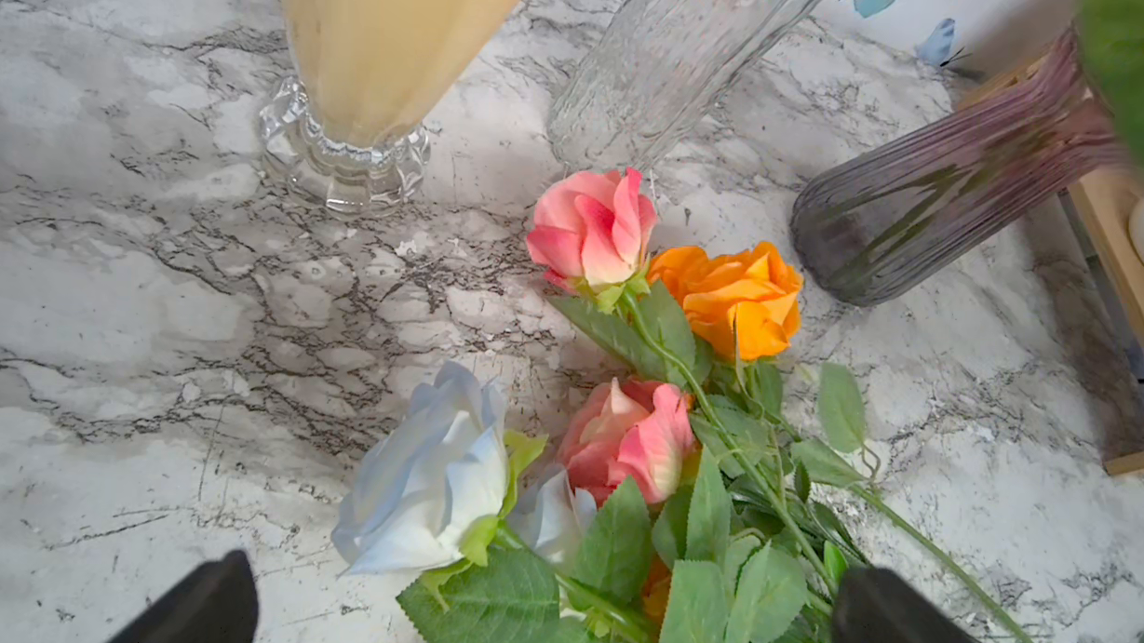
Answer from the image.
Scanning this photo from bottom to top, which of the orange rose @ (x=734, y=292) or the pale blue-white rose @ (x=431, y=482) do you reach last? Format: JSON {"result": "the orange rose"}
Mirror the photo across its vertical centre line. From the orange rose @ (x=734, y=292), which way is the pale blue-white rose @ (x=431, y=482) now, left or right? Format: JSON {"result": "right"}
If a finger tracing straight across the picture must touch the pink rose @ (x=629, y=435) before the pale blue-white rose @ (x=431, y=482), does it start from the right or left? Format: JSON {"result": "right"}
